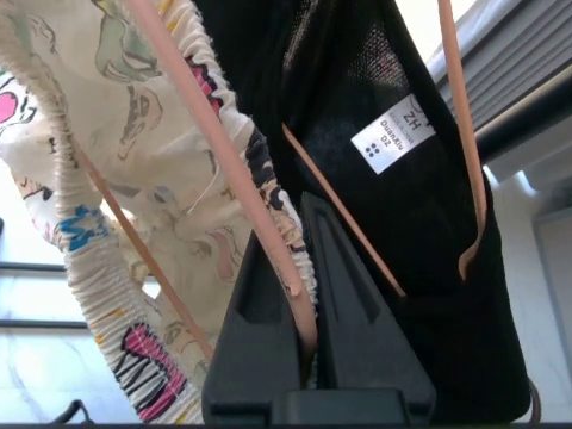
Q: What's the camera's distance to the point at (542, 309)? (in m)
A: 1.245 meters
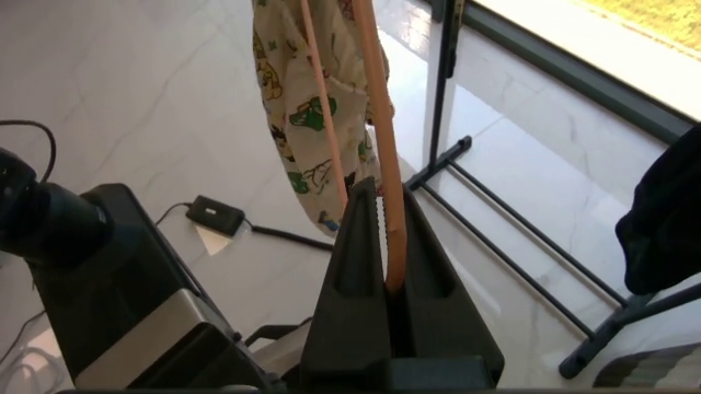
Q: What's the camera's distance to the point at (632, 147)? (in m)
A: 1.071 meters
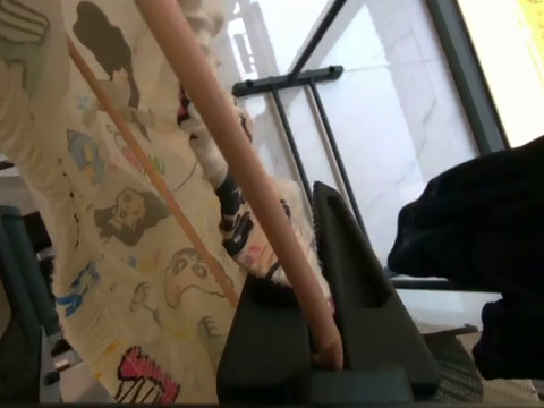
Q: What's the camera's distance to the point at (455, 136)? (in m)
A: 1.196 meters
